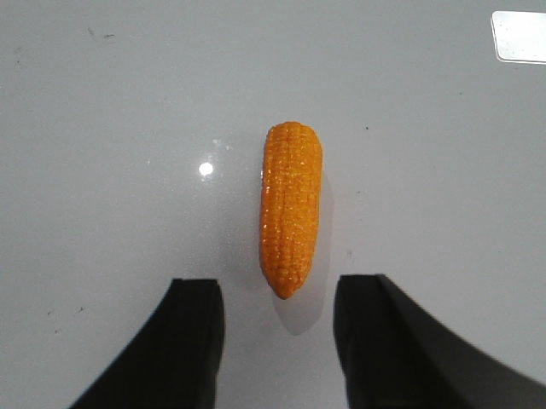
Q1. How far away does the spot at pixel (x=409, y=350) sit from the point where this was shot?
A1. approx. 8.5 cm

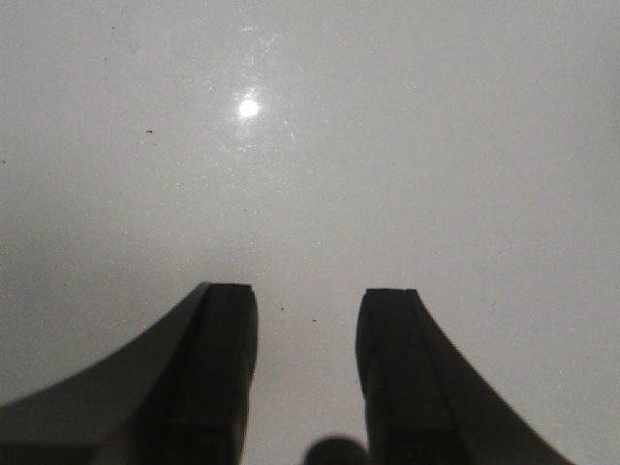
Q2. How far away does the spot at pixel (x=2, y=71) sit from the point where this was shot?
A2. approx. 26.2 cm

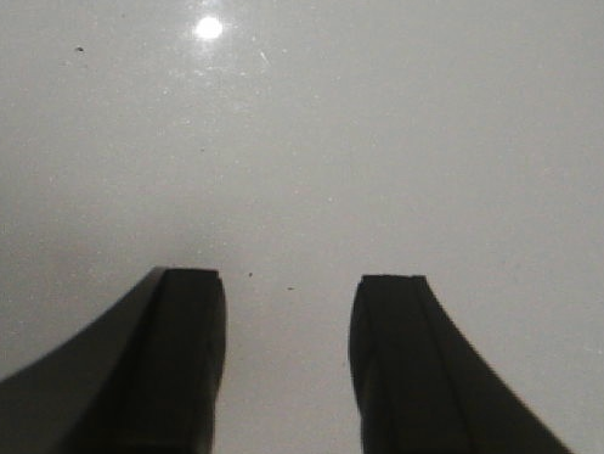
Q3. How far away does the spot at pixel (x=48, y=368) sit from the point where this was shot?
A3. approx. 8.1 cm

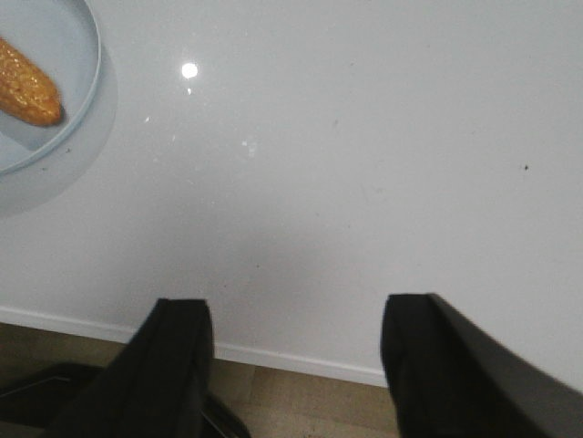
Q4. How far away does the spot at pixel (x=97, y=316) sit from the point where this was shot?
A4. approx. 30.2 cm

